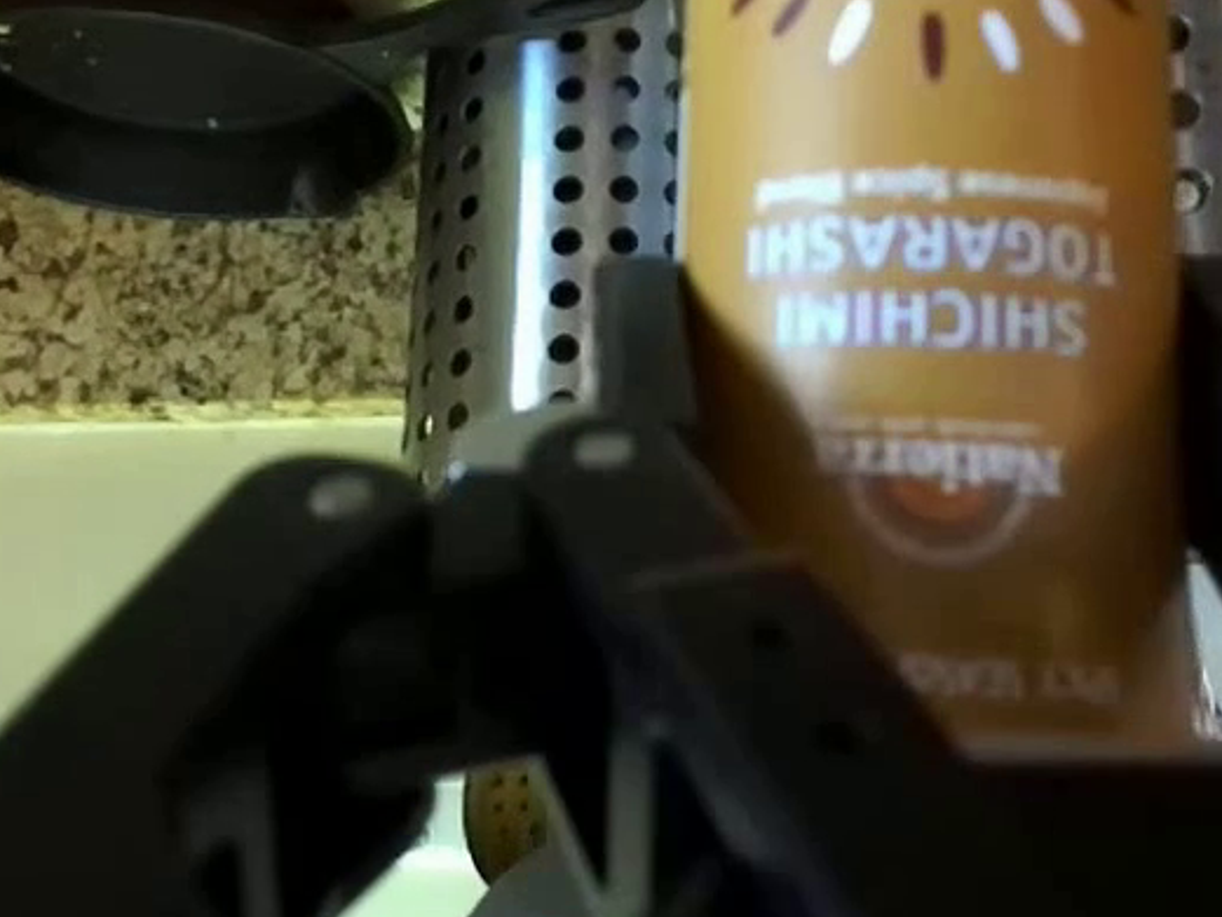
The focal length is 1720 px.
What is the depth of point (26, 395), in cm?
60.4
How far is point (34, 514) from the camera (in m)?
0.61
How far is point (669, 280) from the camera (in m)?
0.16
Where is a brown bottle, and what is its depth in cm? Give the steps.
Position in the image: (932, 141)
Edges: (686, 163), (1171, 154)
Apparent span = sqrt((1171 - 686)^2 + (163 - 154)^2) = 485 px
Real span: about 4.3 cm
Distance = focal length * real span / apparent span = 1720 * 4.3 / 485 = 15.2 cm
